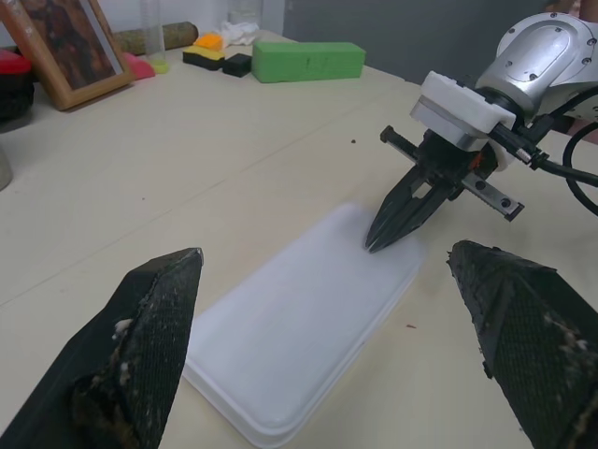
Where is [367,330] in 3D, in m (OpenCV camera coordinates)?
(0.051, 0.073, 0.268)

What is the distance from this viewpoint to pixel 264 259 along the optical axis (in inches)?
11.88

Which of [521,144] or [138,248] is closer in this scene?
[521,144]

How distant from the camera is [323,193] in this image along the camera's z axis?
38.6 centimetres

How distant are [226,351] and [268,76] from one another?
1.682 ft

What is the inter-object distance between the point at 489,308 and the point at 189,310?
0.07 meters

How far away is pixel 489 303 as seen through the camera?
0.08 meters

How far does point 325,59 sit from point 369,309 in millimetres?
508

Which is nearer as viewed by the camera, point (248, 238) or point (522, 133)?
point (522, 133)

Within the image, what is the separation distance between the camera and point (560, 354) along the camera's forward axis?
6.1 cm

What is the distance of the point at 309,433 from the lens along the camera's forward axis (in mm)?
215

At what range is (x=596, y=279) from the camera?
1.117 ft

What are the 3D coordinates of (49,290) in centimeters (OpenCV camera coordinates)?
(-17.8, 4.4, 26.6)

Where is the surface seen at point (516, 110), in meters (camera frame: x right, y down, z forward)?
(0.150, -0.081, 0.250)

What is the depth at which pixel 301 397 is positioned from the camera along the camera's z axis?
0.745ft

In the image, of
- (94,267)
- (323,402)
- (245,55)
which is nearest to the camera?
(323,402)

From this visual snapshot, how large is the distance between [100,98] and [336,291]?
46.1 cm

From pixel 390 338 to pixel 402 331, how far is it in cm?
1.2

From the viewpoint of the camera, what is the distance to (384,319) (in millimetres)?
280

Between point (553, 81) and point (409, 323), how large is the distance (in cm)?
19.4

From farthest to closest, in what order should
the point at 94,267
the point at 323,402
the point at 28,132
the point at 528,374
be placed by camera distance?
the point at 28,132 > the point at 94,267 > the point at 323,402 > the point at 528,374

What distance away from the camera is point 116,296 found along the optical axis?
0.227ft
